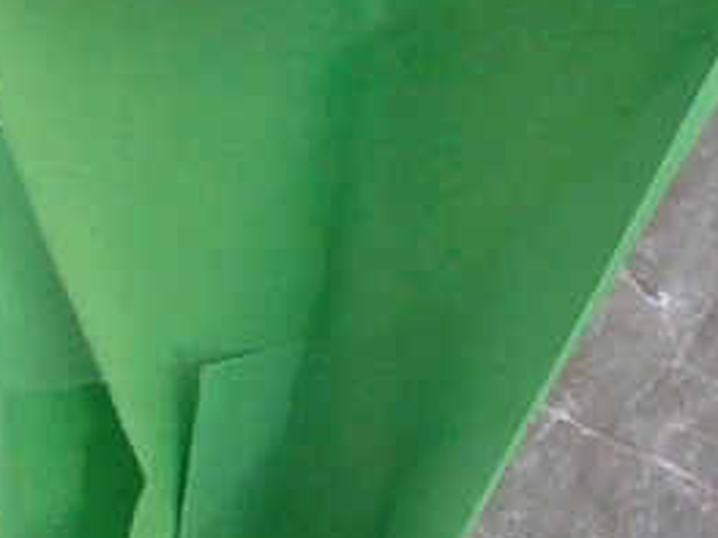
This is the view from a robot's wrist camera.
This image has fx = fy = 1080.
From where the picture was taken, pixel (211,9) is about 117 millimetres away.
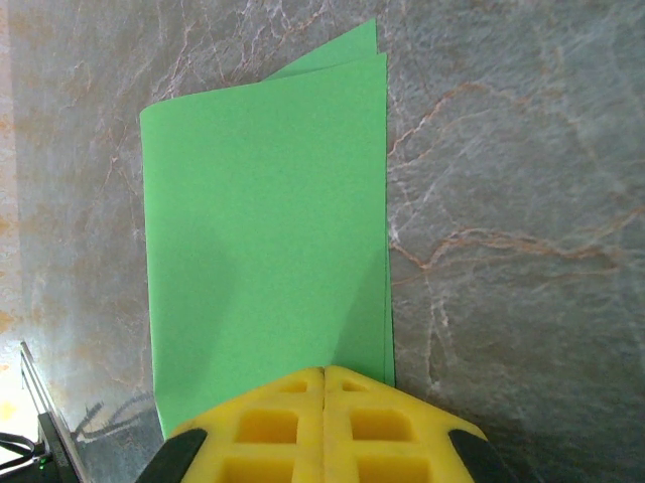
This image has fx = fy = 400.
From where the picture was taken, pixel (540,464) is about 63 millimetres away.
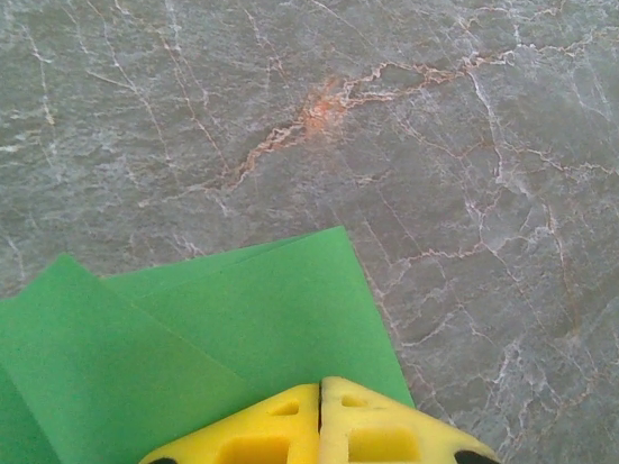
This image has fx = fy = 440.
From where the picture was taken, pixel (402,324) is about 110 millimetres away.
